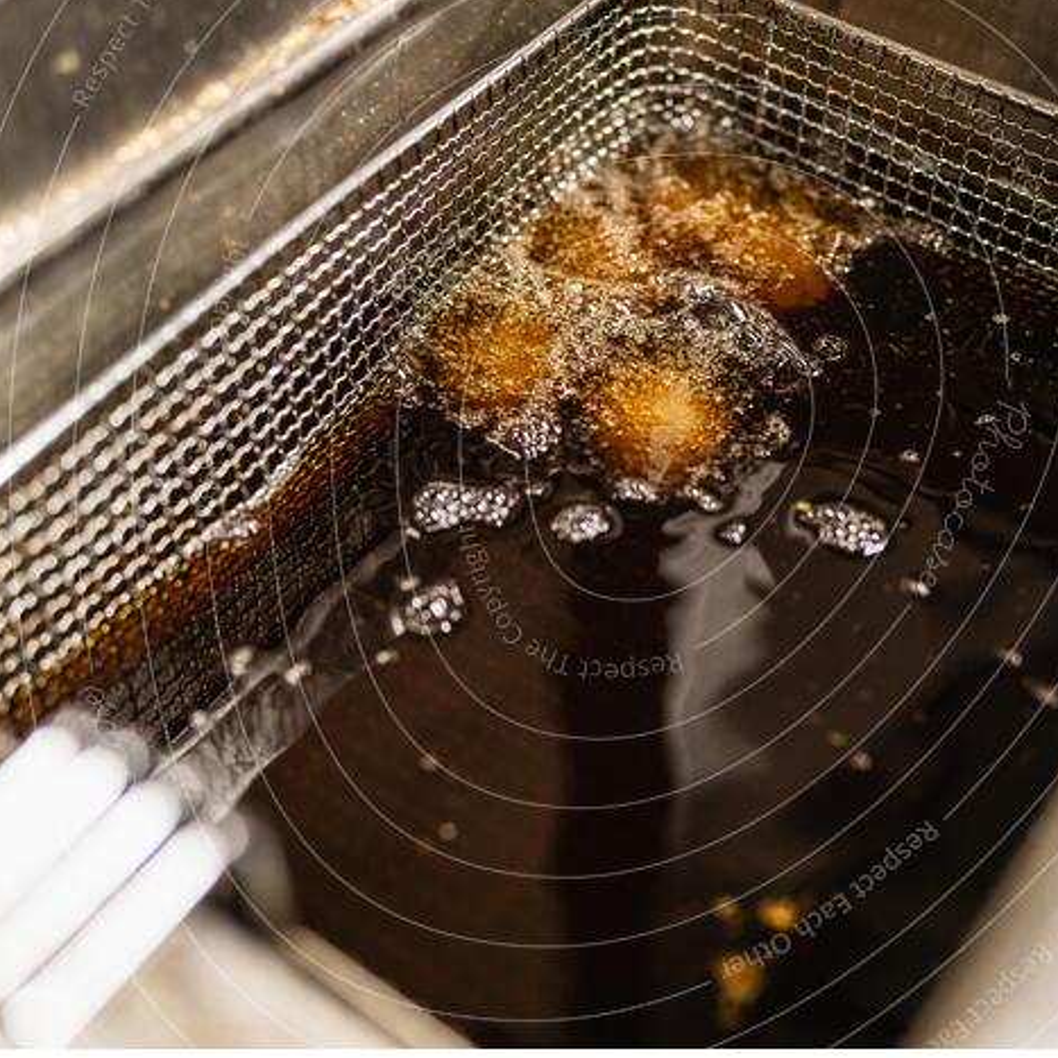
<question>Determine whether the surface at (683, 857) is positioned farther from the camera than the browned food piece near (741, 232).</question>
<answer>No</answer>
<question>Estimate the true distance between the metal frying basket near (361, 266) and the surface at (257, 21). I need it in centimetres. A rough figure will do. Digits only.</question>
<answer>6</answer>
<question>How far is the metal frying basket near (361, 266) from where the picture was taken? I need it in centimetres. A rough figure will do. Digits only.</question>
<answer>41</answer>
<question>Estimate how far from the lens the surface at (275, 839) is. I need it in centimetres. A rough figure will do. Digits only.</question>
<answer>35</answer>
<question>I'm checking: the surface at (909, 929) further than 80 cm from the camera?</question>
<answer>No</answer>
